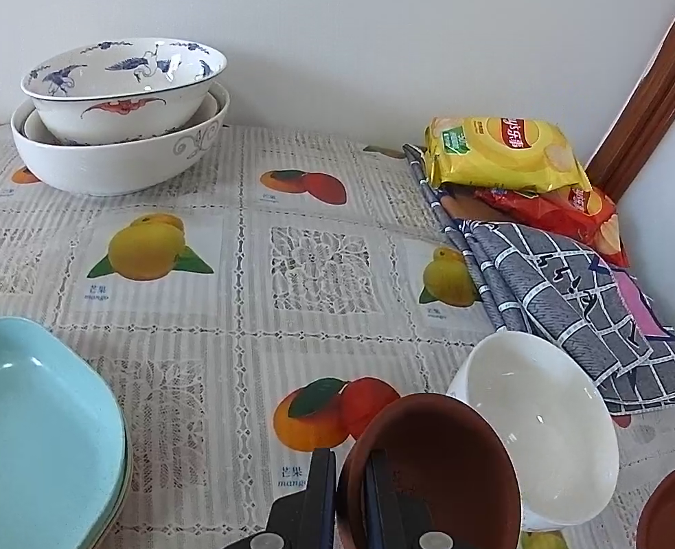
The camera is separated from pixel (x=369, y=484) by 94 mm.
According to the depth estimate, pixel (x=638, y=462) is 275 mm from the camera.
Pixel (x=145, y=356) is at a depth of 228 mm.
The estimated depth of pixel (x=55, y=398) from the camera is 176 mm.
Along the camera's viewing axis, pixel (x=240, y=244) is 308 mm out.
